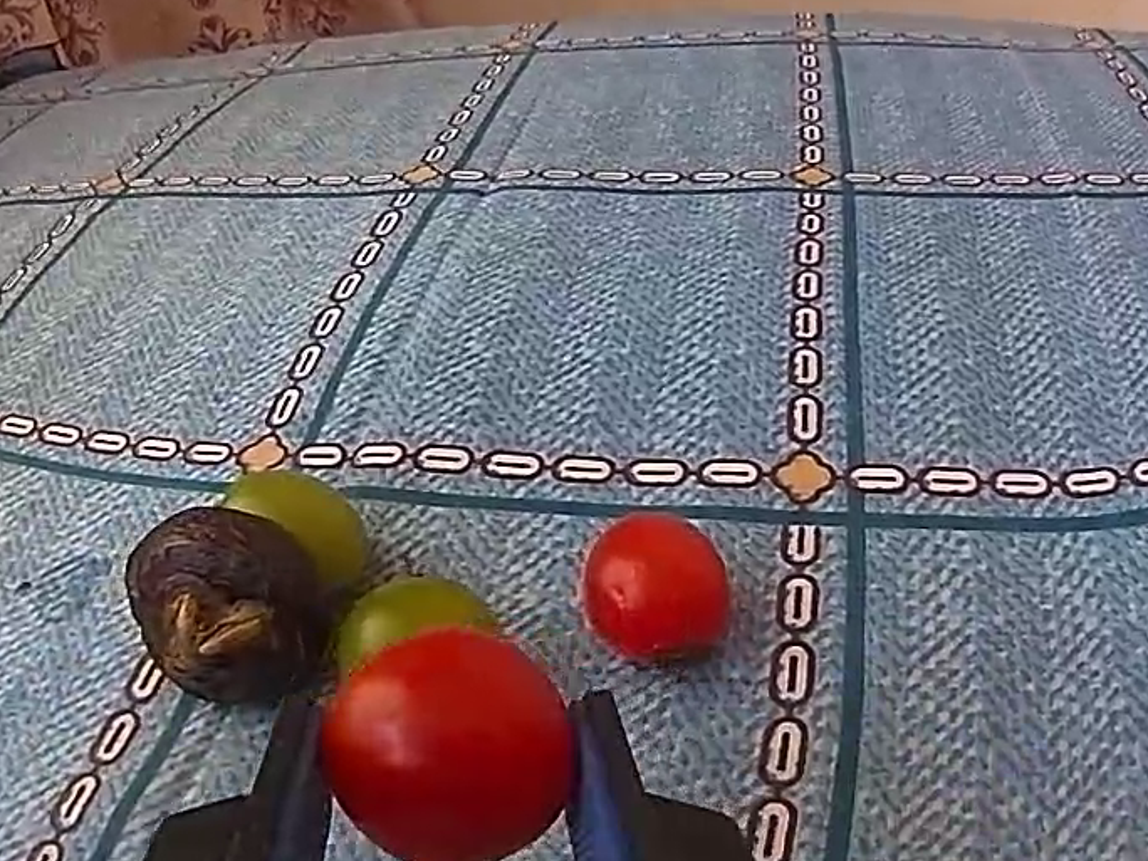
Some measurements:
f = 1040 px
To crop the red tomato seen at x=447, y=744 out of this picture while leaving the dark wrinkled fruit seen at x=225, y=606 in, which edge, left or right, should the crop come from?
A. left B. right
B. right
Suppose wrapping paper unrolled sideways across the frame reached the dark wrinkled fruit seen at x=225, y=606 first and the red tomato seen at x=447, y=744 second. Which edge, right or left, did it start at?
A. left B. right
A. left
